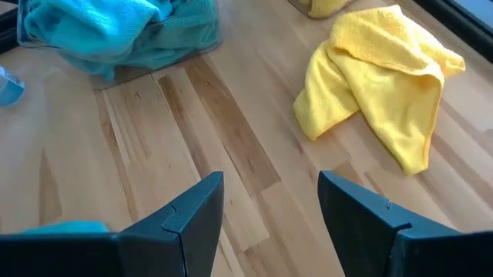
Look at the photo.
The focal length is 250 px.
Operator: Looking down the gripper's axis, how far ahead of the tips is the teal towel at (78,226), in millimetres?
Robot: 145
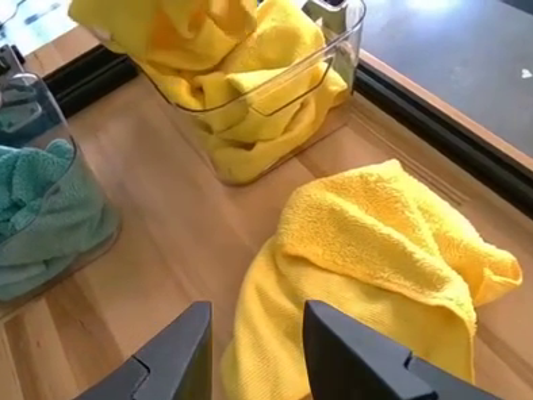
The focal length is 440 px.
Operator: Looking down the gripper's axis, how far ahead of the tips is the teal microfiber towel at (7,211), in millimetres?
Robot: 252
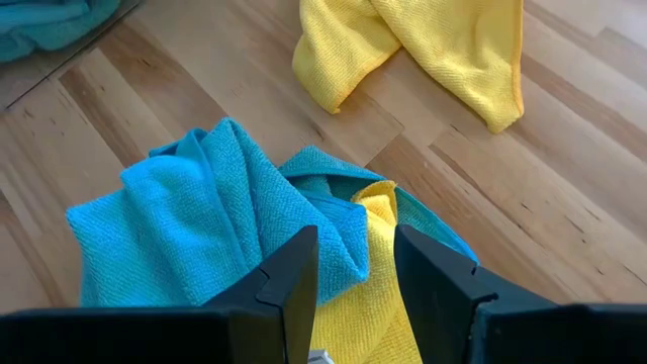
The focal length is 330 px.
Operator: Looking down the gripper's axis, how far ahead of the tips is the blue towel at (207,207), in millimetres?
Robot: 58
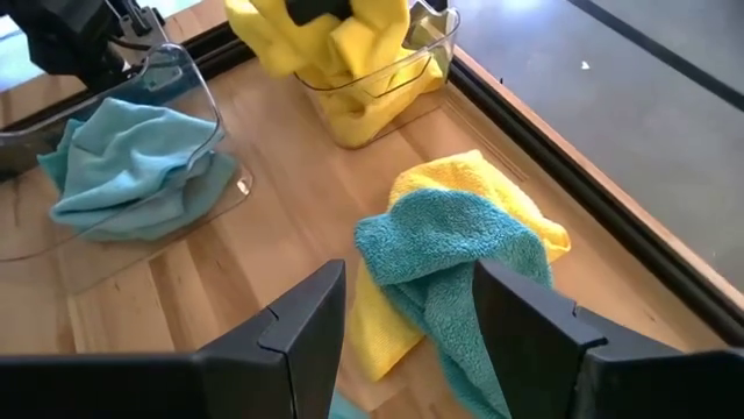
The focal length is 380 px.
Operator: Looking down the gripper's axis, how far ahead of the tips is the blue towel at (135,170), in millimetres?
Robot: 265
